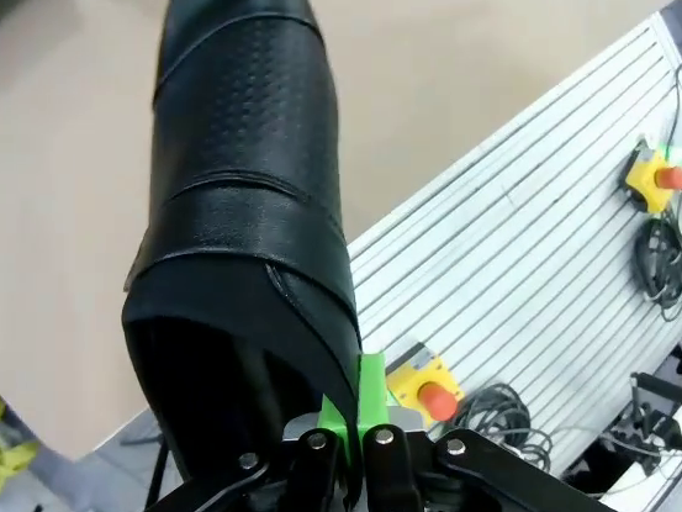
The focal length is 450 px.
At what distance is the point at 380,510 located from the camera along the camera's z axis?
0.088m

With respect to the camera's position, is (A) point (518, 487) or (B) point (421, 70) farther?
(B) point (421, 70)

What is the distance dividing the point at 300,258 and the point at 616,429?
0.835 meters

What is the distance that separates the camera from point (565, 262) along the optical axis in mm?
619

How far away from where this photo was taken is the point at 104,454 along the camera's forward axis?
1.238m

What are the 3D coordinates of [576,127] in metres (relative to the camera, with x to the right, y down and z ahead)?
(0.353, -0.194, 0.591)

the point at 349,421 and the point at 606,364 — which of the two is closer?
the point at 349,421

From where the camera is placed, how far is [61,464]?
1.193 metres

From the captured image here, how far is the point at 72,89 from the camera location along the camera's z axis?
12.57 inches

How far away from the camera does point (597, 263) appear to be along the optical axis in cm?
63.5

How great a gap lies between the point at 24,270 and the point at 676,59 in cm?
104.7

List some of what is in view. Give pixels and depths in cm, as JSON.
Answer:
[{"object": "shoe", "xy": [247, 202], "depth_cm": 13.0}, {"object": "table", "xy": [450, 82], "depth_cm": 39.6}]

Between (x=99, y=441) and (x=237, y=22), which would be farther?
(x=99, y=441)

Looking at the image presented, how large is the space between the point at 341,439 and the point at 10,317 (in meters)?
0.372

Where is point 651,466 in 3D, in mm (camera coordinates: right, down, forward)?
(560, 382, 607)

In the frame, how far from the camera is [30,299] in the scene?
1.099ft

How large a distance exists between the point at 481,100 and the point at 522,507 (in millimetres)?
395

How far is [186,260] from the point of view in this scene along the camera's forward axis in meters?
0.119
